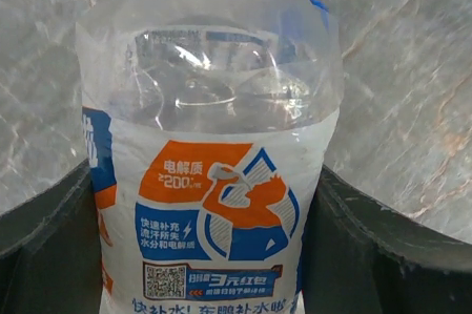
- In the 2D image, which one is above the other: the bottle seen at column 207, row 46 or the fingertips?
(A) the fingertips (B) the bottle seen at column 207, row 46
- (B)
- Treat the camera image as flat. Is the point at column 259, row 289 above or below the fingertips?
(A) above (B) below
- (B)
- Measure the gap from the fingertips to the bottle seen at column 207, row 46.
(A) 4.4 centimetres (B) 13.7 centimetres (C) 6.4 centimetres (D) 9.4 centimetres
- (C)
